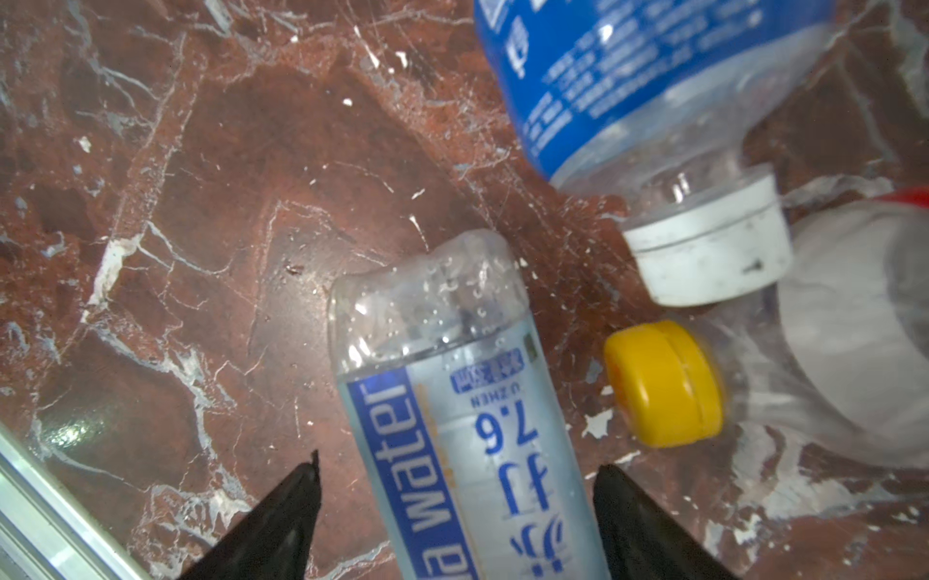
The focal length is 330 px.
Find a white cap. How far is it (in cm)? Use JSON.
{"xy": [714, 252], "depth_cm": 7.1}
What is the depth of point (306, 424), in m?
0.147
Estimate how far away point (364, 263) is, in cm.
13.3
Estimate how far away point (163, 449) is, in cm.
16.1
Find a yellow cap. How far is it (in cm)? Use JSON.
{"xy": [663, 379], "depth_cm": 8.1}
